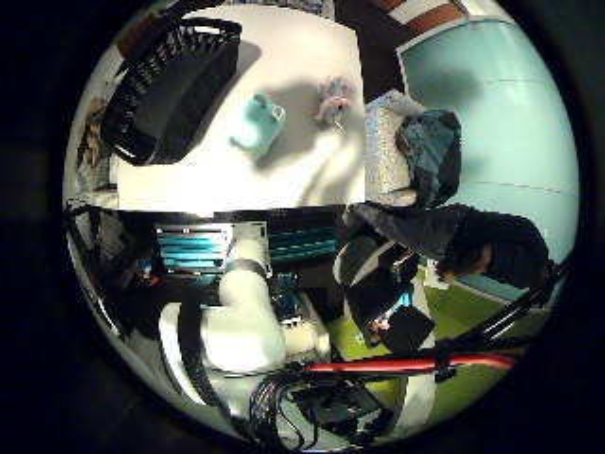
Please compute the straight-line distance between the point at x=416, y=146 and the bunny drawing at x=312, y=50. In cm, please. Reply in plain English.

No bunny drawing in view, so I can't say.

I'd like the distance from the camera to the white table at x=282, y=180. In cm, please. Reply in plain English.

The z-distance from the camera to the white table at x=282, y=180 is 36.2cm.

